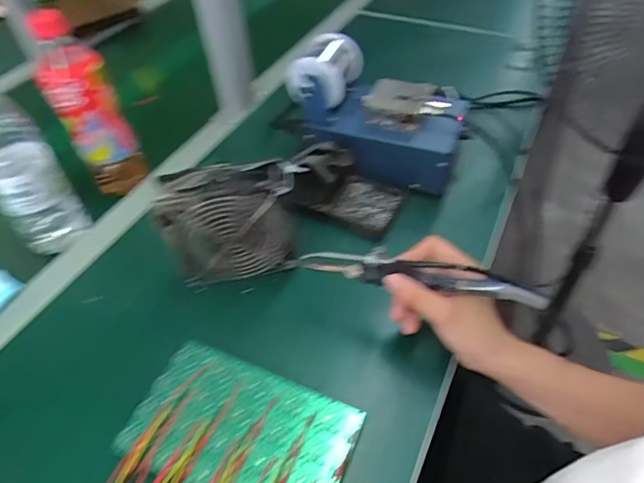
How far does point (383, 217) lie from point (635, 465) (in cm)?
33.3

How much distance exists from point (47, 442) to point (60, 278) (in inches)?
6.32

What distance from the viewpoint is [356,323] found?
0.483m

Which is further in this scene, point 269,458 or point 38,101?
point 38,101

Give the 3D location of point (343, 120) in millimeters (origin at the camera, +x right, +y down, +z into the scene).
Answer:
(26, -146, 544)

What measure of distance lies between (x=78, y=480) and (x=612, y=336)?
4.257 feet

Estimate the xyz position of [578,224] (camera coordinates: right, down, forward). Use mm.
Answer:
(905, -60, 1594)

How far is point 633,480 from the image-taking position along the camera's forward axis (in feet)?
0.774

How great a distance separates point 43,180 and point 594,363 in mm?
1340

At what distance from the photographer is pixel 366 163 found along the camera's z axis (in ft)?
1.778

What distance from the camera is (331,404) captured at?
378 mm

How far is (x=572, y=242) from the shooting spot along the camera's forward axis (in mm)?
1671

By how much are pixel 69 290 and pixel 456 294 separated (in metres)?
0.370

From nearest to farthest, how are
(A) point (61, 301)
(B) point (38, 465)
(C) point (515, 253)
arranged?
(B) point (38, 465), (A) point (61, 301), (C) point (515, 253)

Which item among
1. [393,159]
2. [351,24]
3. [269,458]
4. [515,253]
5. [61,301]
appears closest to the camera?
[269,458]

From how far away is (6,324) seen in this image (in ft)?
1.458

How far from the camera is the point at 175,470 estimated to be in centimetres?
34.8

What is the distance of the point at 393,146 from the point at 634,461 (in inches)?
14.28

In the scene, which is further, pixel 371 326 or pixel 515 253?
pixel 515 253

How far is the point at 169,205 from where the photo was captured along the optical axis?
394 millimetres

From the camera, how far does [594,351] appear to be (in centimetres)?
122.4

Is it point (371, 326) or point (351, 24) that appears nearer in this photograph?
point (371, 326)

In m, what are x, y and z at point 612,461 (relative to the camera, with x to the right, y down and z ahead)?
(0.165, 0.125, 0.257)
